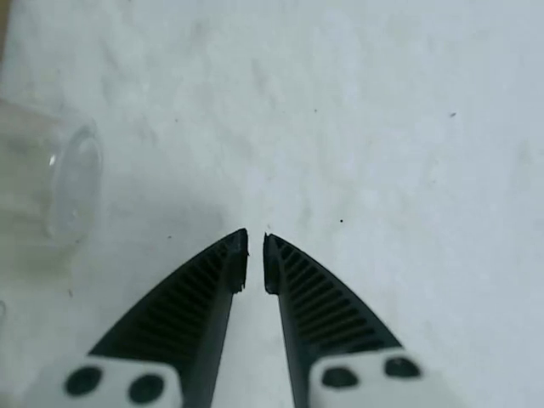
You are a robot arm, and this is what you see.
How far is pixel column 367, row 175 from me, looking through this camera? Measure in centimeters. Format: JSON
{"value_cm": 18.1}
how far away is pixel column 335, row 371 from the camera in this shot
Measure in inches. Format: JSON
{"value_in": 3.1}
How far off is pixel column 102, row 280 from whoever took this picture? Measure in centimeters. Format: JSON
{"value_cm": 15.6}
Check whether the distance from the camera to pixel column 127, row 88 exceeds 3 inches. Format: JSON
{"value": true}
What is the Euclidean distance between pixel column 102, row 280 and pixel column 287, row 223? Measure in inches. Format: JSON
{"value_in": 3.2}
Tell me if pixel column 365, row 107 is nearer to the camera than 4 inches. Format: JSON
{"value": false}
